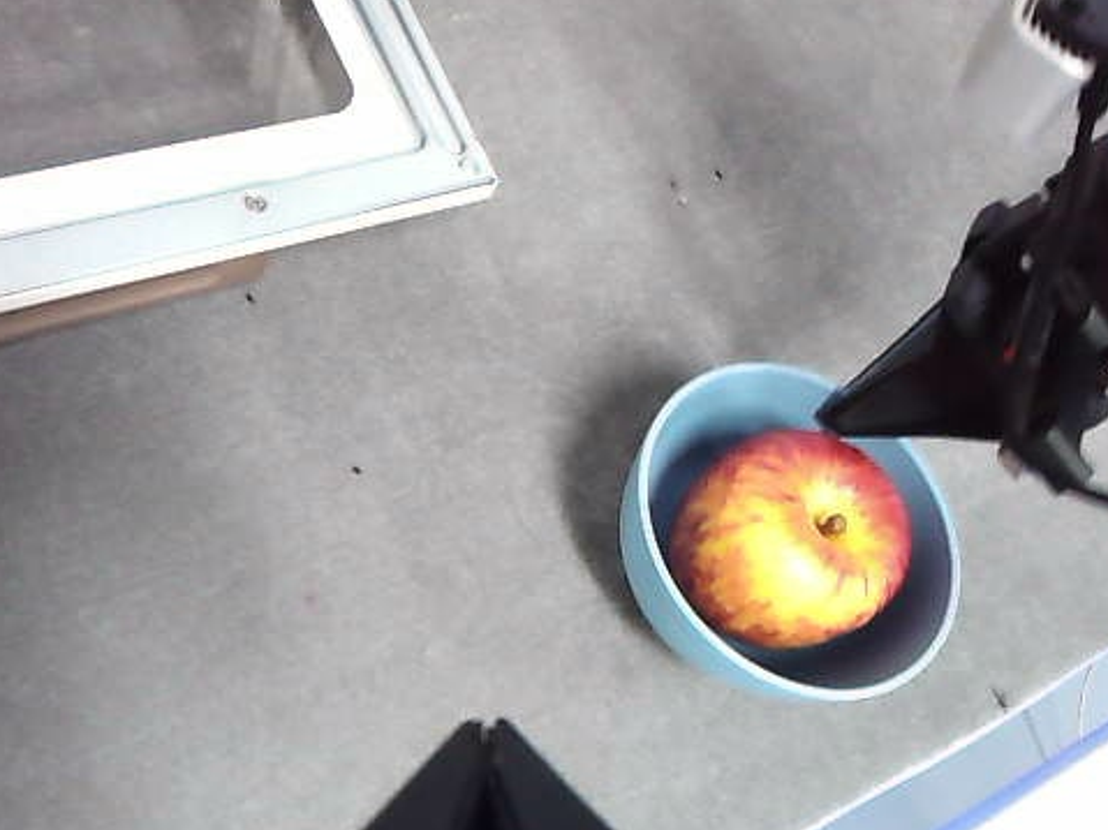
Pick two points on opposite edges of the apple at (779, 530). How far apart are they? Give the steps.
True size ≈ 7.1 cm
Opposite edges: (713, 464), (868, 619)
Size in the image = √((868 - 713)² + (619 - 464)²) = 219 px
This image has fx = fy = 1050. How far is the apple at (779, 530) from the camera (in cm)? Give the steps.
Depth = focal length · true size / size in the image = 1050 · 7.1 / 219 = 34.0 cm
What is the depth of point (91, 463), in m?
0.344
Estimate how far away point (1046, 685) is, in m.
0.435
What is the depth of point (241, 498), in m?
0.355
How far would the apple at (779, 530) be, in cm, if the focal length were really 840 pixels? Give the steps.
Depth = focal length · true size / size in the image = 840 · 7.1 / 219 = 27.2 cm
